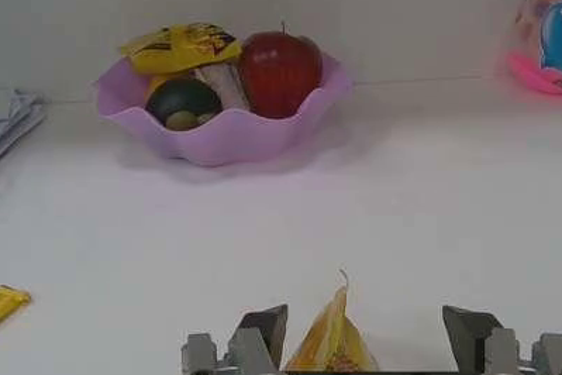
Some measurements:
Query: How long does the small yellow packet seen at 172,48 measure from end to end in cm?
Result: It measures roughly 8.7 centimetres.
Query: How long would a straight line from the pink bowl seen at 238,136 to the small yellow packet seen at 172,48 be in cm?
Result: About 11.6 centimetres apart.
